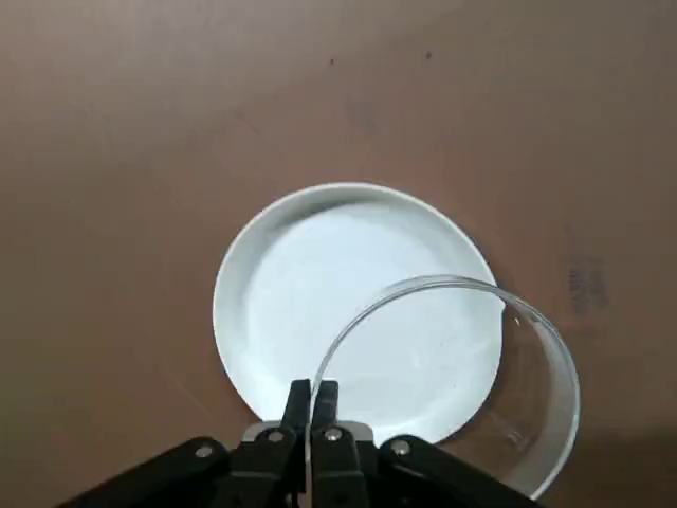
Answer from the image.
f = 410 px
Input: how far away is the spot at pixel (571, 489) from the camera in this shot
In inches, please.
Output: 10.6
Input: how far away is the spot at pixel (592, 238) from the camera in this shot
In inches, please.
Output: 9.3
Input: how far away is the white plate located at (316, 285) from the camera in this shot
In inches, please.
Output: 10.8
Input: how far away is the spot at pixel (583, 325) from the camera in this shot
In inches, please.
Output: 9.7
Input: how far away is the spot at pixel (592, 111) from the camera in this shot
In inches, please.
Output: 8.8
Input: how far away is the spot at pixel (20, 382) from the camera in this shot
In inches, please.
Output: 13.7
